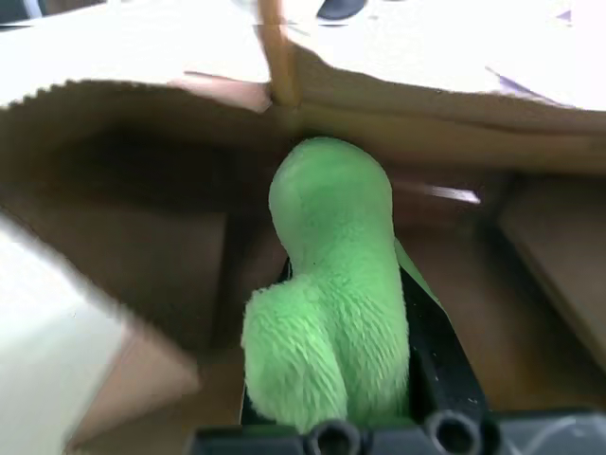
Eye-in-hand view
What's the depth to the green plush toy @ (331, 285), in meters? 0.051
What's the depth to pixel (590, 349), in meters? 0.089
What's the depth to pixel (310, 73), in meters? 0.061
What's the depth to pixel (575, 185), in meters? 0.090
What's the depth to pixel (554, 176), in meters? 0.089
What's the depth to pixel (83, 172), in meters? 0.075
